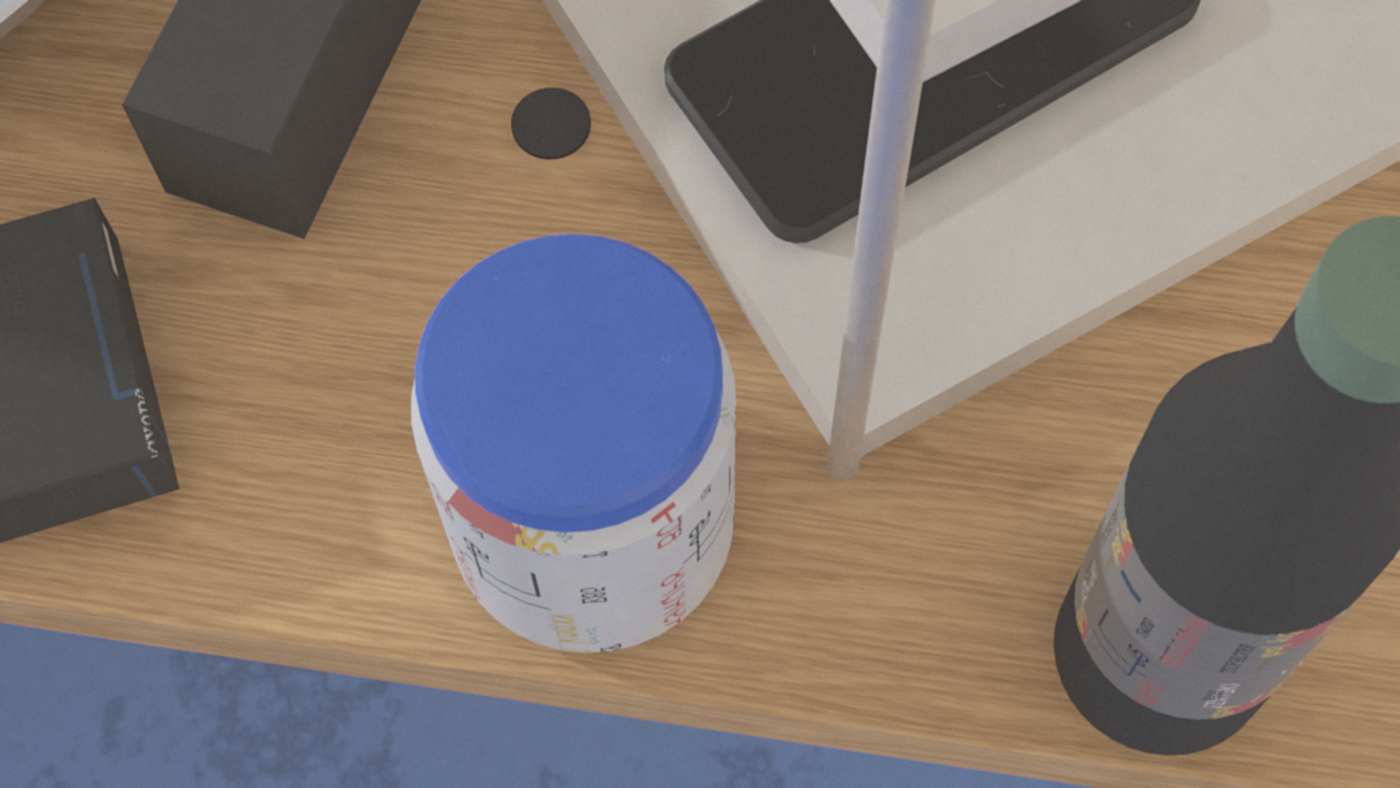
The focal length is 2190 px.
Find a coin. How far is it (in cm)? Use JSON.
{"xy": [551, 123], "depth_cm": 67.0}
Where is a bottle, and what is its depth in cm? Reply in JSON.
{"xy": [1246, 516], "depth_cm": 45.2}
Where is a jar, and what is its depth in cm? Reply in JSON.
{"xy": [579, 440], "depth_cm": 51.3}
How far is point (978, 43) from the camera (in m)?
0.44
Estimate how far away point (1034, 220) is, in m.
0.64
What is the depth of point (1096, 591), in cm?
54.0
